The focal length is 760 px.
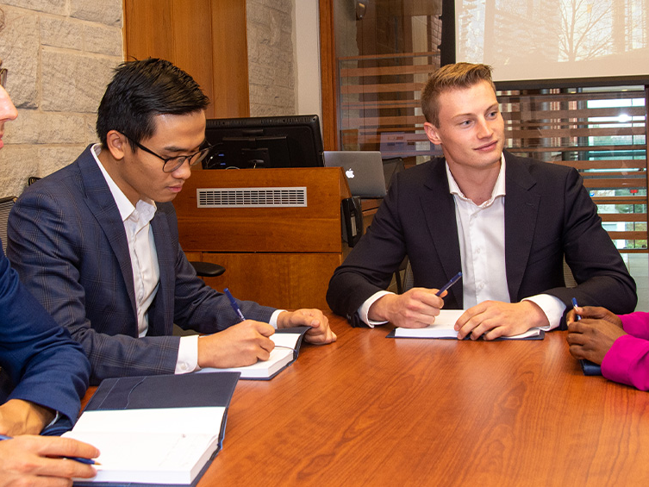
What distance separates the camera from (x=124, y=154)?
180 cm

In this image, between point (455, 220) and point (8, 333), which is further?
point (455, 220)

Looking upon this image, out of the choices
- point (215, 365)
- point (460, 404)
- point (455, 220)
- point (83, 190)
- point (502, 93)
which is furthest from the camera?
point (502, 93)

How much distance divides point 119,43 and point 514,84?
2.35 metres

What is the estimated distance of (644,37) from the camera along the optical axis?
439cm

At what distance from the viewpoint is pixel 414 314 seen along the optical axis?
1.66 metres

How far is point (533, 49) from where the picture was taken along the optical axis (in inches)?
179

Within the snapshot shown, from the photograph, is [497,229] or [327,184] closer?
[497,229]

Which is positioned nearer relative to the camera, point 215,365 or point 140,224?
point 215,365

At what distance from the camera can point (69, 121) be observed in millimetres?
3093

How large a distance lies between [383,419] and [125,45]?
287 centimetres

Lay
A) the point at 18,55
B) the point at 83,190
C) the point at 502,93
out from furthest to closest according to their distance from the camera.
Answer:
1. the point at 502,93
2. the point at 18,55
3. the point at 83,190

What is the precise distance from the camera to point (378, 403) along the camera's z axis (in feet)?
3.83

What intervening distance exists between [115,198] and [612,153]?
149 inches

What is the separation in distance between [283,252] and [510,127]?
2.41m

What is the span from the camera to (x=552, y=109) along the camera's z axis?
476 centimetres

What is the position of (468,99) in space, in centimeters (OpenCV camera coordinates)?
(40, -40, 210)

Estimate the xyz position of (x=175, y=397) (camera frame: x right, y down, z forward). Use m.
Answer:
(-0.22, 0.22, 1.11)

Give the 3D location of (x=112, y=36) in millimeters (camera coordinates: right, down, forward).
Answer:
(-942, -920, 3412)

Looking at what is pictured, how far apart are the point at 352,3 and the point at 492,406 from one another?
4.73m

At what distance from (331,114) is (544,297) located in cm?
389

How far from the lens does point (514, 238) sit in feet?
6.72

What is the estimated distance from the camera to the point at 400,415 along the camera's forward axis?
43.4 inches
